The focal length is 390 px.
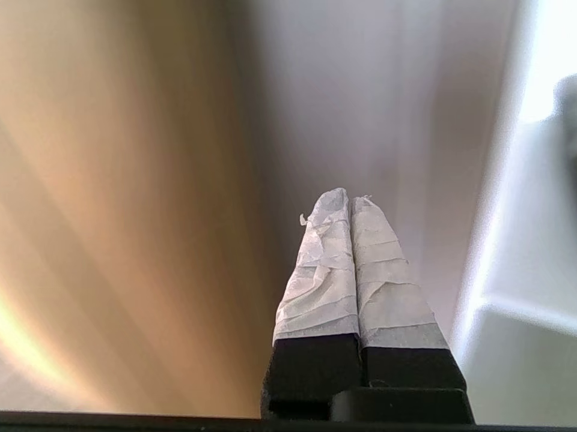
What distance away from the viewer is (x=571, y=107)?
26.35 inches

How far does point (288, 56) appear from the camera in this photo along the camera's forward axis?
0.897 feet

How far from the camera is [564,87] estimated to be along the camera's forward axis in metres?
0.677

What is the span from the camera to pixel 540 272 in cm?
45.5

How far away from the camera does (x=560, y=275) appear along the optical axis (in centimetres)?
44.7

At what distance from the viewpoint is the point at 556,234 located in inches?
19.39

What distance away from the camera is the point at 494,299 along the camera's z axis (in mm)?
448

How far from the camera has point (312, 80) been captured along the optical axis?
0.285m

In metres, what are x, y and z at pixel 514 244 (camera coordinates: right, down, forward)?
(0.293, 0.037, 0.490)

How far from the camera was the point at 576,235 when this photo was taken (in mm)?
484
